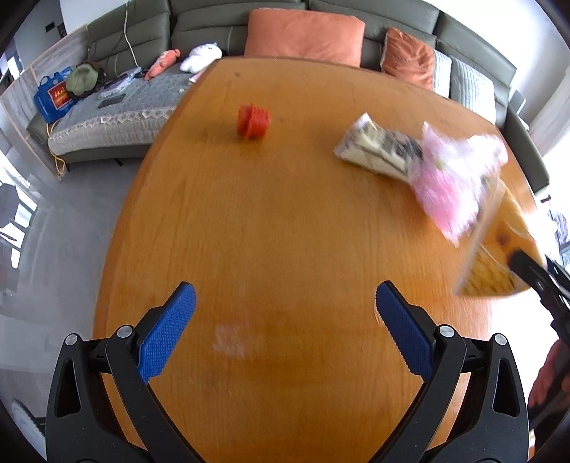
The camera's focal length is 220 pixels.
How much distance separates the camera from the red cap near (x=253, y=120)? Use a full sentence.

Seen from the camera, the red cap near (x=253, y=120) lies at a depth of 0.217 m.

What's the camera's distance to the wrapper near (x=379, y=149)? Use a full sentence.

The z-distance from the camera to the wrapper near (x=379, y=149) is 0.217 m.

How far into the scene is the surface at (x=173, y=236), counting from the camera? Use a full sentence.

The camera sees the surface at (x=173, y=236) at a depth of 0.190 m.

What distance is the surface at (x=421, y=357) from the camera at? Use a full sentence.

The camera is separated from the surface at (x=421, y=357) by 0.060 m.

distance from camera to the surface at (x=158, y=324)? Use a full sentence.

Seen from the camera, the surface at (x=158, y=324) lies at a depth of 0.071 m.

Compute the depth of the surface at (x=233, y=390) in camera coordinates. Use a full sentence.

The estimated depth of the surface at (x=233, y=390) from the camera is 0.139 m.

Is the surface at (x=104, y=142) nearer to the camera than the surface at (x=236, y=304), or the other way round? Use a full sentence.

Between the surface at (x=104, y=142) and the surface at (x=236, y=304), the nearer to the camera turns out to be the surface at (x=236, y=304).

Give me the depth of the surface at (x=192, y=68). Use a full sentence.

The surface at (x=192, y=68) sits 0.769 m from the camera.

